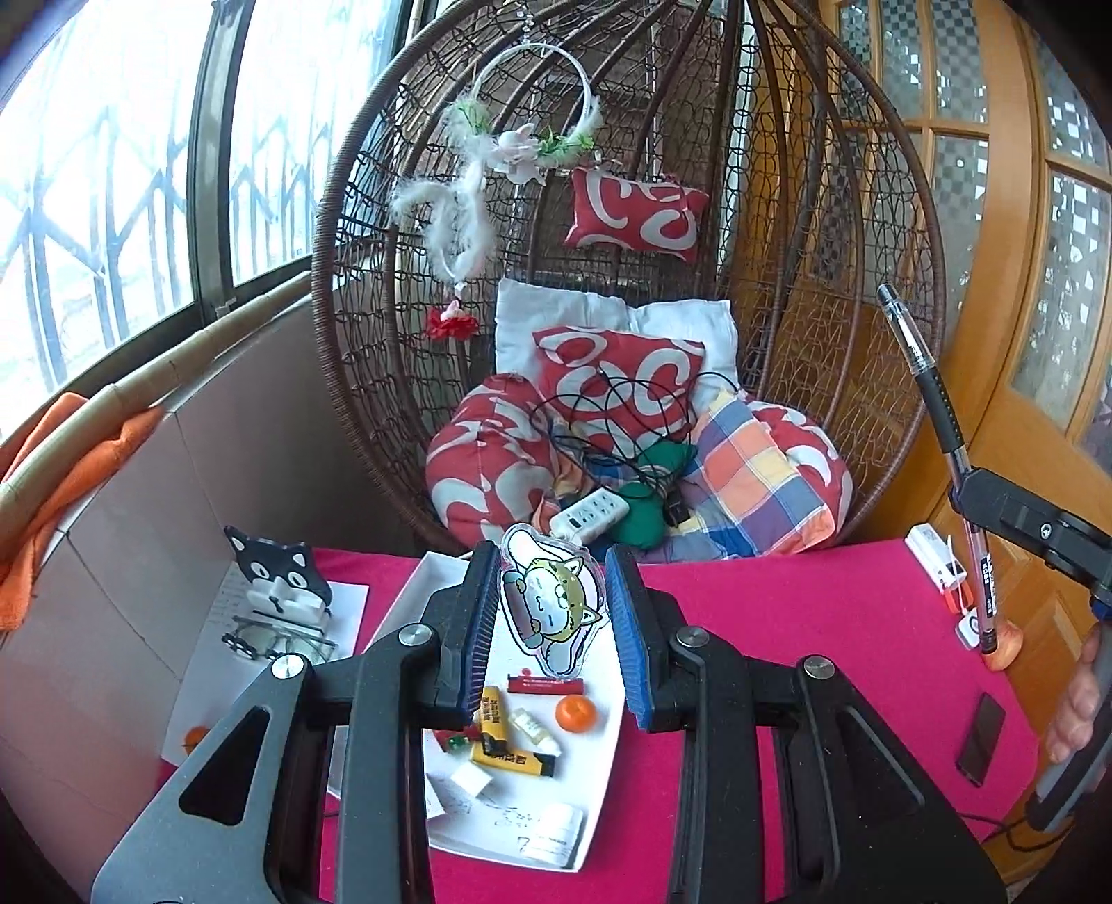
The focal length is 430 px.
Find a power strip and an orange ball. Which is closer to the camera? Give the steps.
Power strip: pixel (591, 519), depth ≈ 59.1 cm
Orange ball: pixel (575, 715), depth ≈ 35.3 cm
Compare the depths: 35.3 < 59.1
Closer: orange ball
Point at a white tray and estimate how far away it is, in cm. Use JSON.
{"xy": [602, 779], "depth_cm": 29.8}
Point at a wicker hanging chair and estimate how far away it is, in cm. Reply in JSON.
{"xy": [626, 279], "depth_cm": 98.7}
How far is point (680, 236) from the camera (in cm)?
82.8
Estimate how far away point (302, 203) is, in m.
0.826
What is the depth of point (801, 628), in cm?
47.2
